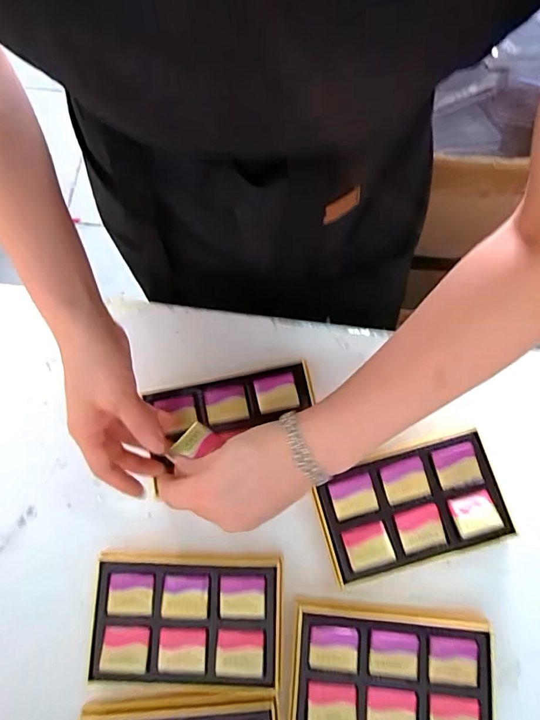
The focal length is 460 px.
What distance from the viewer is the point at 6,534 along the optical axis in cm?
44.6

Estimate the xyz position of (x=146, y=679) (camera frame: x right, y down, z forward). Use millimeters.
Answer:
(-104, 270, 384)

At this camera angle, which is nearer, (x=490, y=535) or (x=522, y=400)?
(x=490, y=535)

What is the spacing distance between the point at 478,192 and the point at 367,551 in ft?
1.574

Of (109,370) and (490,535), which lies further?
(490,535)

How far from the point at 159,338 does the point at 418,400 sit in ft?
0.951

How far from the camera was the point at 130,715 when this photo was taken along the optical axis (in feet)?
1.240

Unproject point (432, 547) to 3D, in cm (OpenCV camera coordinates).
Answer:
(14.3, 16.5, 40.3)

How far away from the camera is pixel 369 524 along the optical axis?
40.8 cm

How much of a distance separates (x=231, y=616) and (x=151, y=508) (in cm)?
12.5

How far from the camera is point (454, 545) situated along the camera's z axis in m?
0.401

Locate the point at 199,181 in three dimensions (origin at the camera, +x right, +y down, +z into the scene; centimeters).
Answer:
(-5.4, -13.6, 34.8)

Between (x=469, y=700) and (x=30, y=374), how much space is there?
0.508m

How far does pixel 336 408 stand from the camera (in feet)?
1.002

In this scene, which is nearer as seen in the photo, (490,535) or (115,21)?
(115,21)

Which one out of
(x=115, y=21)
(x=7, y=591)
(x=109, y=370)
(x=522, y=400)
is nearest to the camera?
(x=115, y=21)

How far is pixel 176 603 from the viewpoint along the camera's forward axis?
0.396 meters

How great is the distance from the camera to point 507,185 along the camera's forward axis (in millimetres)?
575

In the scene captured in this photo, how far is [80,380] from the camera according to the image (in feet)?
1.069

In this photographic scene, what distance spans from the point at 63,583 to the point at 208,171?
39.4 centimetres

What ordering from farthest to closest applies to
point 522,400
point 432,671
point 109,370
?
1. point 522,400
2. point 432,671
3. point 109,370

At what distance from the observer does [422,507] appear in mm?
408

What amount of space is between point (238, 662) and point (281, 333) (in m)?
0.303
